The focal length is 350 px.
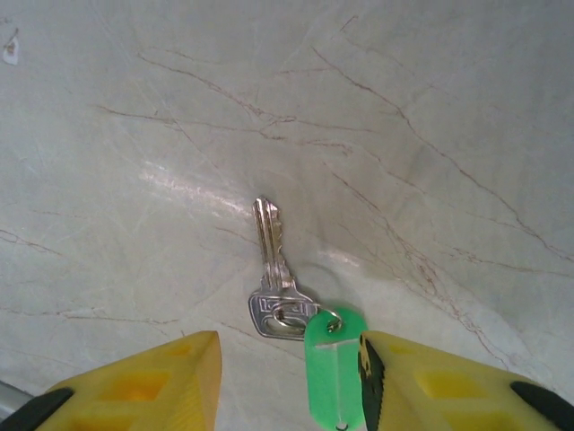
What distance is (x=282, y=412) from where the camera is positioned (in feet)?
0.467

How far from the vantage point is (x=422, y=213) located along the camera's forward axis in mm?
100

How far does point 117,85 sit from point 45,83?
0.026 meters

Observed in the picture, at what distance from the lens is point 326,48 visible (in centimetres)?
9.0

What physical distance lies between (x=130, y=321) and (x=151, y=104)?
0.287 ft

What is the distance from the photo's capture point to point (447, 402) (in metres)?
0.058

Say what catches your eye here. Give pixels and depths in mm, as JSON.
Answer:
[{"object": "green tag", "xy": [334, 366], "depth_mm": 112}]

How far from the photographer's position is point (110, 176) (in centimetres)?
11.9

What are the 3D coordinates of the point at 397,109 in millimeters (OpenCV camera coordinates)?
(30, -28, 92)

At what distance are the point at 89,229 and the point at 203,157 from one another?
0.184 ft

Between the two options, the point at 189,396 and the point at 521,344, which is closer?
the point at 189,396

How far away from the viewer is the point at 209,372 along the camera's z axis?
0.083 metres

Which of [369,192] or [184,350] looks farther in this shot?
[369,192]

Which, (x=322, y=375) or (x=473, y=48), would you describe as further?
(x=322, y=375)

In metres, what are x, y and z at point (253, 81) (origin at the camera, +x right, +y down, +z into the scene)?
(-0.008, -0.037, 0.097)

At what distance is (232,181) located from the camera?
0.110 m

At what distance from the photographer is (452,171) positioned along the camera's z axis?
3.72 inches

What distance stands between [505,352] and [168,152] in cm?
12.4
